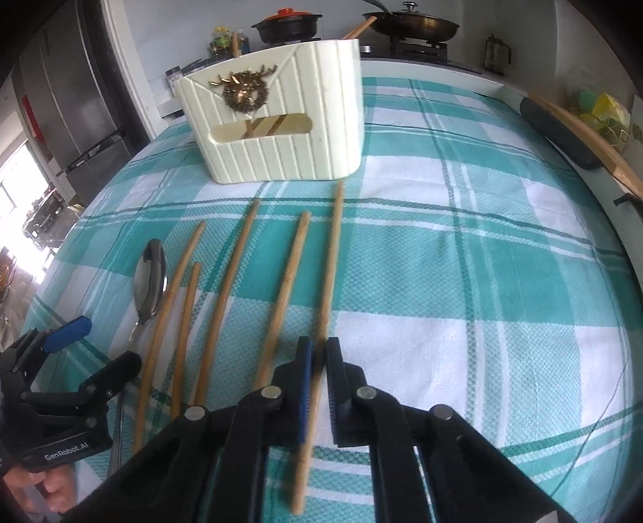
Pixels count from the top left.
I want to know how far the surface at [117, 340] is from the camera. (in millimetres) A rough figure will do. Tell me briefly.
Maybe 145 millimetres.
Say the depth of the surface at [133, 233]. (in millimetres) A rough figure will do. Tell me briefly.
Roughly 218 millimetres.
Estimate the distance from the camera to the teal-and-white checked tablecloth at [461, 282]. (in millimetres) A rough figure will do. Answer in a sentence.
The depth is 138 millimetres.
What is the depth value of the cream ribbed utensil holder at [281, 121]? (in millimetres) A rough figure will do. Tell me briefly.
170 millimetres from the camera.
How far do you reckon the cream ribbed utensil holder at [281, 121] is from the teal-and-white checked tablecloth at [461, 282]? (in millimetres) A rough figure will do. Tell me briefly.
About 180 millimetres, straight-line.
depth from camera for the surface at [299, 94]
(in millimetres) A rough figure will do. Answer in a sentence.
The camera is 144 millimetres from the surface at [299, 94].
